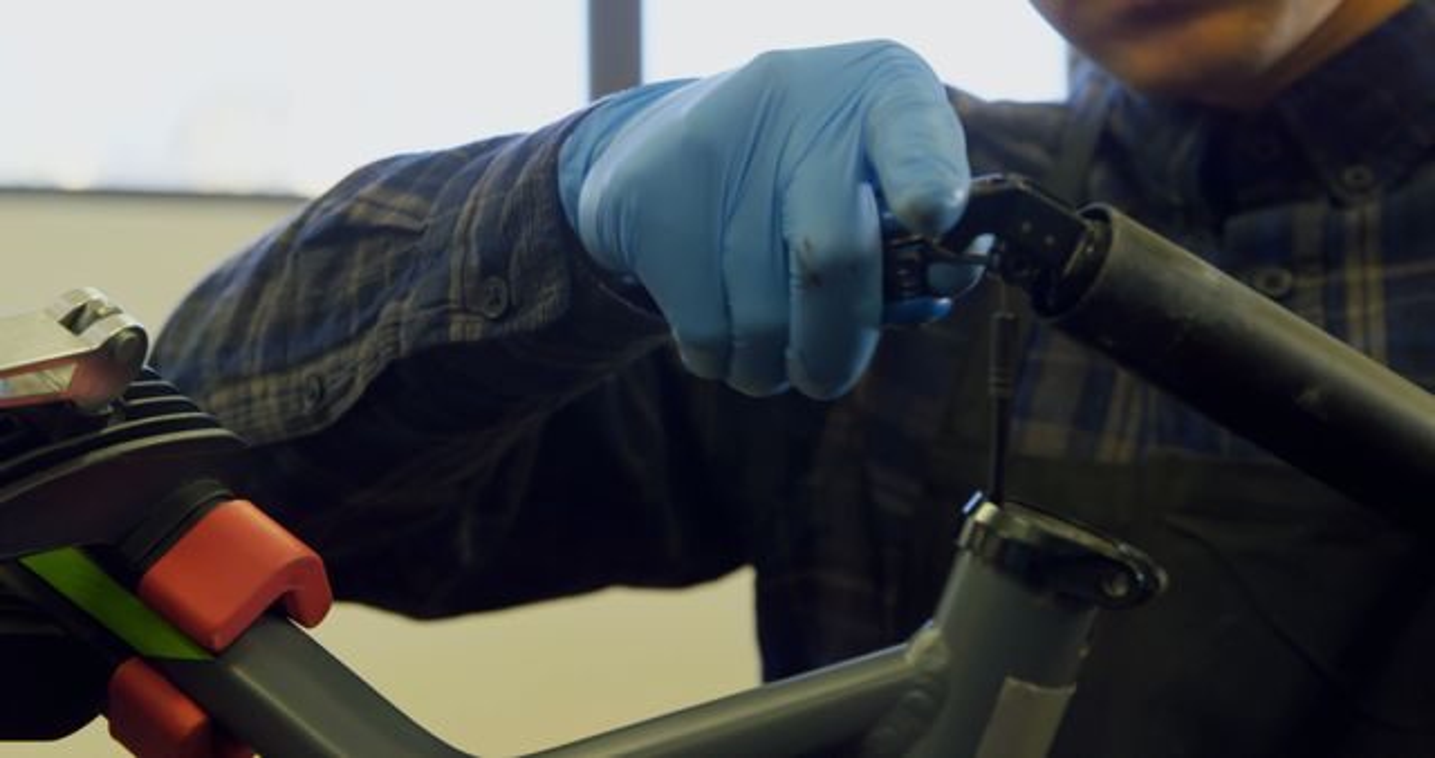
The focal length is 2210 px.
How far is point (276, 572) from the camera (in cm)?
60.7
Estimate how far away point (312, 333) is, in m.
0.90
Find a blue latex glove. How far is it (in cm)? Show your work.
Location: (770, 205)
Opposite edges: (595, 259), (963, 146)
Span in pixels = sqrt((963 - 595)^2 + (259 - 146)^2) = 385 px
Real span: about 13.0 cm
Distance from the camera = focal length * real span / span in pixels = 2210 * 13.0 / 385 = 74.6 cm
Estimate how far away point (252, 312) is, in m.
0.93
